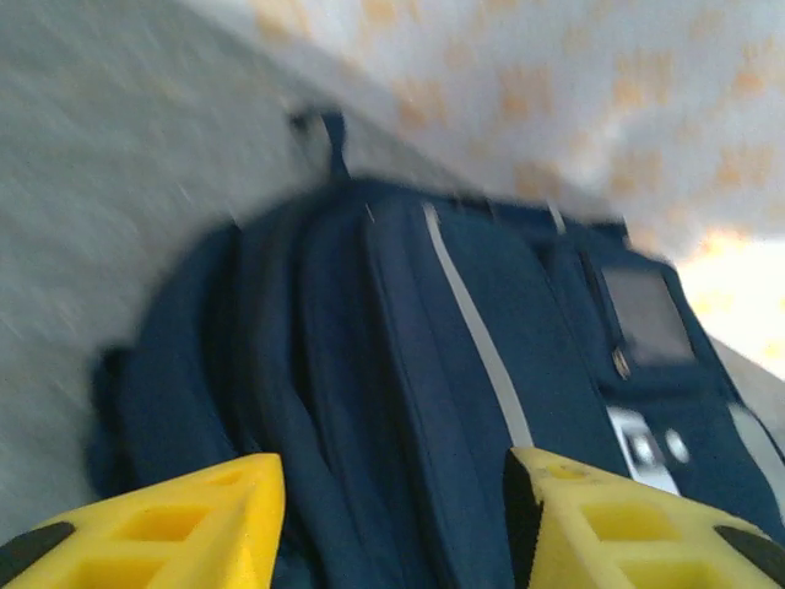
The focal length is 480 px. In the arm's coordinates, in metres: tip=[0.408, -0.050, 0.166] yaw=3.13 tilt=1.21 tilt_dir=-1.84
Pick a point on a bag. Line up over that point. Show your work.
Bag: at (383, 334)
Spot straight below the gripper: (189, 582)
Offset right in the picture ≈ 0.044 m
Offset up in the picture ≈ 0.093 m
Picture right, in the arm's axes = (cos(yaw), sin(yaw)) = (cos(3.13), sin(3.13)) = (-1.000, 0.012)
Picture up, in the arm's axes = (-sin(yaw), cos(yaw)) = (-0.012, -1.000)
Move = offset right * picture right + offset up * picture up = 0.044 * (-1.000, 0.012) + 0.093 * (-0.012, -1.000) = (-0.045, -0.092) m
New position = tip + move = (0.408, -0.050) + (-0.045, -0.092) = (0.363, -0.142) m
Length of the move = sqrt((-0.045)^2 + (-0.092)^2) = 0.102 m
Already lined up (within 0.02 m)? 0.102 >= 0.02, so no
